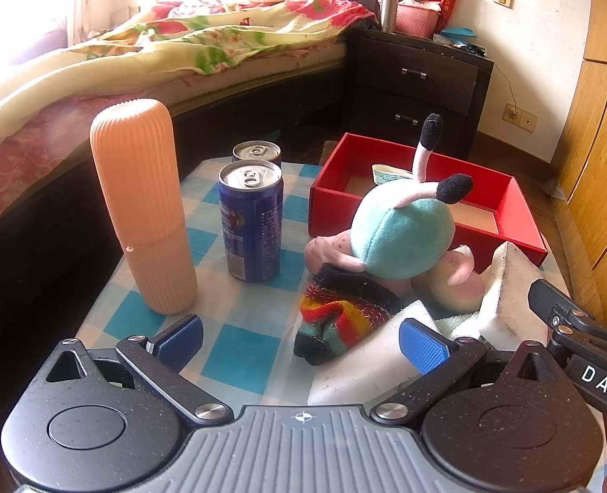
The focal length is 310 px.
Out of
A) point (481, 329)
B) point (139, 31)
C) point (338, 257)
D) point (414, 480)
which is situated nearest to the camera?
point (414, 480)

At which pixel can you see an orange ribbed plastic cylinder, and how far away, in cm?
[143, 206], 18.3 cm

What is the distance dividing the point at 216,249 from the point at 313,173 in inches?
8.53

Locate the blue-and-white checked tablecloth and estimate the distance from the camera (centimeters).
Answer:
[238, 342], 25.5 centimeters

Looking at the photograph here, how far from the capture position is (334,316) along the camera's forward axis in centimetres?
22.2

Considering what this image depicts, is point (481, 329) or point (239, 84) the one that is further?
point (239, 84)

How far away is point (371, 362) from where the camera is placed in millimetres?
183

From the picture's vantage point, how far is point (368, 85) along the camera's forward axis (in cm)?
104.8

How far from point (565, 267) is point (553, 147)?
71.5cm

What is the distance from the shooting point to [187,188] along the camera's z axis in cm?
42.8

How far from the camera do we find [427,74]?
900 mm

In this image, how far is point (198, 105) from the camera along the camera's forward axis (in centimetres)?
56.8

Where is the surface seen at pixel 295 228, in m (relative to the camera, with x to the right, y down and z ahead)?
(-0.010, -0.022, 0.375)

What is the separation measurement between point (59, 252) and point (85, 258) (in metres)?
0.055

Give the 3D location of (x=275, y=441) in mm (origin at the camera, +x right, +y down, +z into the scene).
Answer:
(-5, 38, 51)

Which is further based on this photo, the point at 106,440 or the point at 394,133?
the point at 394,133

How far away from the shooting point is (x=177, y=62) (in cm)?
44.7

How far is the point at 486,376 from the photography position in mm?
81

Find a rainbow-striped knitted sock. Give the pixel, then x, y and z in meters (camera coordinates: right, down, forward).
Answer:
[336, 313], at (0.025, 0.049, 0.221)

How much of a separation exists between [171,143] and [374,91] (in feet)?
3.531

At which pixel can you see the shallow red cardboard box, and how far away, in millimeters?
(525, 218), 327 millimeters
